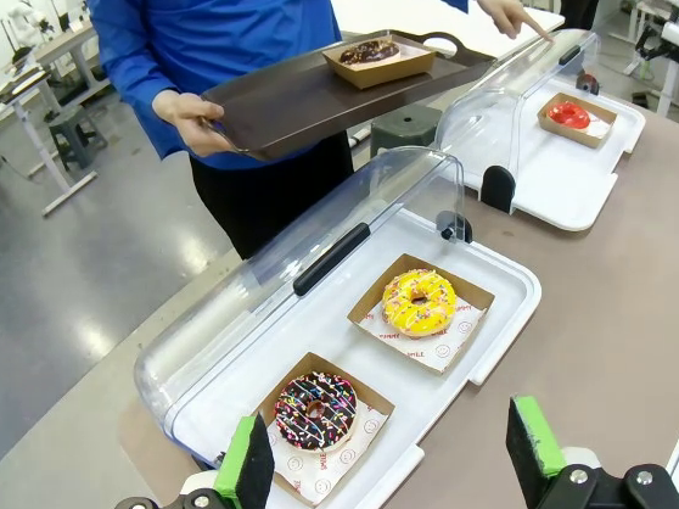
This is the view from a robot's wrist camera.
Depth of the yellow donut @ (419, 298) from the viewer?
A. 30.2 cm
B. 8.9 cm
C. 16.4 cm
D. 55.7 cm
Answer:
D. 55.7 cm
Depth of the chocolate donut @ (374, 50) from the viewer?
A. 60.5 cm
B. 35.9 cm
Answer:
A. 60.5 cm
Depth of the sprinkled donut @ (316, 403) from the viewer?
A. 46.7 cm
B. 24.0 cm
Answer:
A. 46.7 cm
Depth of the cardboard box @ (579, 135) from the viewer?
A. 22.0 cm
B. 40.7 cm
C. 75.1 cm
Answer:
C. 75.1 cm
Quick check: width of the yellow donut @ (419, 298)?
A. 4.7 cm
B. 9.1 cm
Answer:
B. 9.1 cm
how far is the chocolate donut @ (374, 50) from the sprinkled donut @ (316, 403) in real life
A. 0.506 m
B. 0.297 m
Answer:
A. 0.506 m
